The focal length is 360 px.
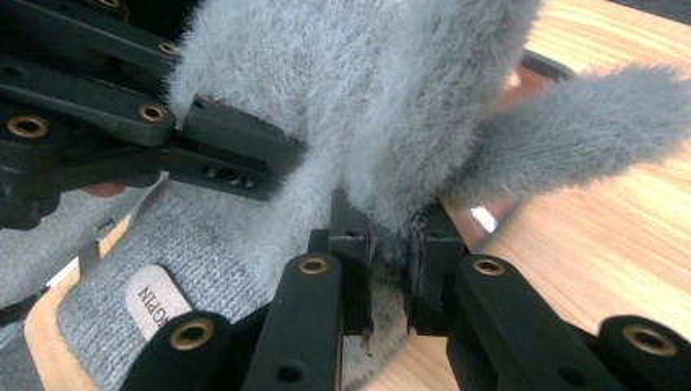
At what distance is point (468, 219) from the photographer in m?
0.266

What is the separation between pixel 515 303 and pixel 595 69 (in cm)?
33.7

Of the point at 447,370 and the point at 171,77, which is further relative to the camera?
the point at 447,370

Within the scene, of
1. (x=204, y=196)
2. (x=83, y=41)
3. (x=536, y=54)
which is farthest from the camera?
(x=536, y=54)

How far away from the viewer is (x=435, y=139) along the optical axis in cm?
7.6

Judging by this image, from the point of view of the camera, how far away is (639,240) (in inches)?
9.60

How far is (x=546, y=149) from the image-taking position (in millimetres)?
78

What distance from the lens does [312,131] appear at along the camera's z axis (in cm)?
8.9

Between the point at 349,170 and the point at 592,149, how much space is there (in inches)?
2.05

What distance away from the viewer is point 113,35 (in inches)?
3.78

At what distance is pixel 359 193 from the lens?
84mm

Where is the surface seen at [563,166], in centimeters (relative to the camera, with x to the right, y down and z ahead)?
(4.8, -0.6, 7.7)

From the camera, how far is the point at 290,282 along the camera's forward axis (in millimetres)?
61

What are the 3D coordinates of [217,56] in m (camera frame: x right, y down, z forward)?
(-0.039, -0.043, 0.109)

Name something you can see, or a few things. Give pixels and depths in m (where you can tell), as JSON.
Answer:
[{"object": "small label", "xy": [158, 305]}, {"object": "cloth", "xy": [367, 98], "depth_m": 0.082}]

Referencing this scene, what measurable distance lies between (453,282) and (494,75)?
0.044 m

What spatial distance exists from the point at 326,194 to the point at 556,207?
0.786 feet

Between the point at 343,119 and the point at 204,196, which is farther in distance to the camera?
the point at 204,196
